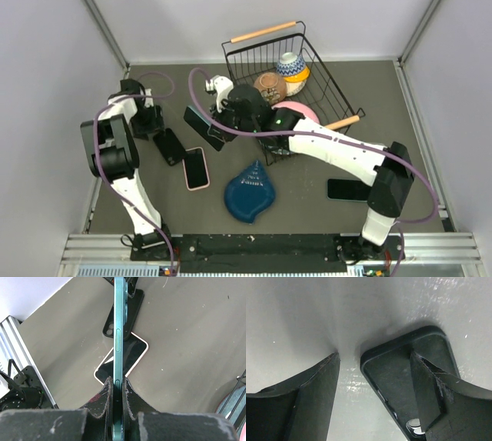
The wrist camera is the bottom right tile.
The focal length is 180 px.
The phone case seen at <393, 379> lies to the gripper's right.
